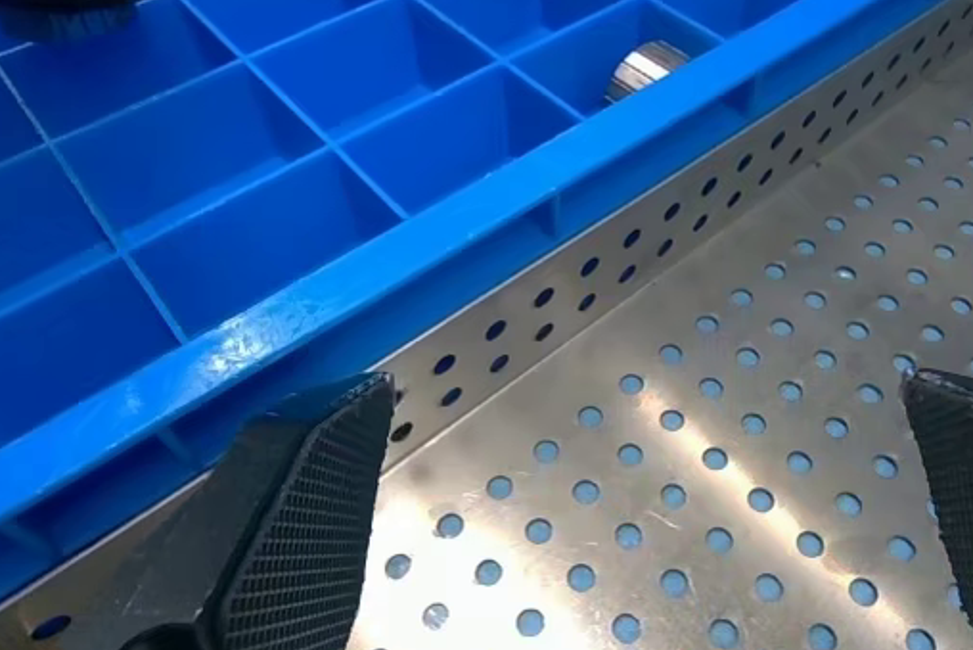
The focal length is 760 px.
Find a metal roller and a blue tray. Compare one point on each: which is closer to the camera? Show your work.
Metal roller: at (652, 60), depth ≈ 25.7 cm
Blue tray: at (230, 248), depth ≈ 20.8 cm
Depths: 20.8 < 25.7
Closer: blue tray
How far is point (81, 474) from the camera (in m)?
0.135
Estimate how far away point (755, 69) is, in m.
0.224
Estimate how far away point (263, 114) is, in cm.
24.4
